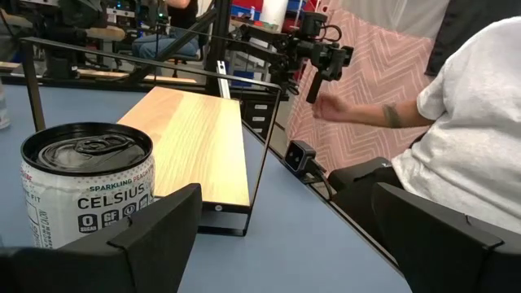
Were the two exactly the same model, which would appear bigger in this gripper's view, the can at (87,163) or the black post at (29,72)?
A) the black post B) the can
B
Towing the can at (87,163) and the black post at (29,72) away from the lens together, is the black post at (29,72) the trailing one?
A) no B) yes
A
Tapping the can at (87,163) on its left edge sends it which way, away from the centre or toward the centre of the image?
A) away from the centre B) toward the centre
B
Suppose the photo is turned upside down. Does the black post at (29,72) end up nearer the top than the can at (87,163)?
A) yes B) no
B
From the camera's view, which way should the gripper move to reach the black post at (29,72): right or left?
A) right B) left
B
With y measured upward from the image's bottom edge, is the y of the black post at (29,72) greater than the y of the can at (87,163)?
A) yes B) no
A
